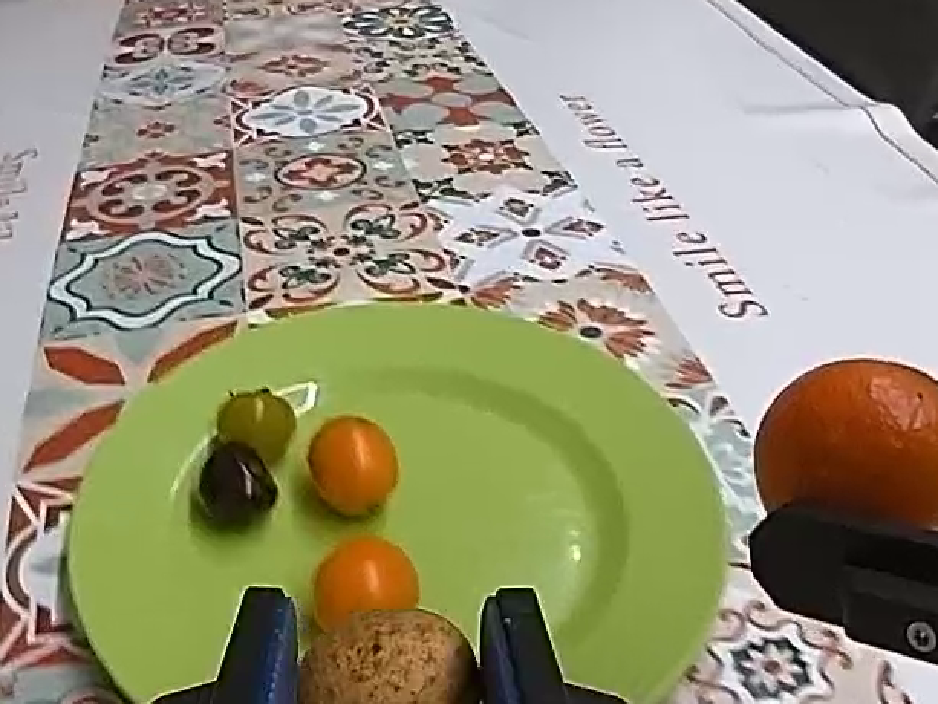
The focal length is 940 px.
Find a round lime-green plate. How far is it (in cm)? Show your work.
Pixel: (547, 472)
Edges: (79, 501), (723, 509)
Size in the image = √((723 - 79)² + (509 - 501)²) = 644 px
True size ≈ 22.2 cm
Distance from the camera = focal length · true size / size in the image = 940 · 22.2 / 644 = 32.4 cm
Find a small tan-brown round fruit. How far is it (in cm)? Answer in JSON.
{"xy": [384, 686], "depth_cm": 11.2}
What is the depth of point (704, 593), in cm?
27.7
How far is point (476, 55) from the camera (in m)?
0.70
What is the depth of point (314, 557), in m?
0.31
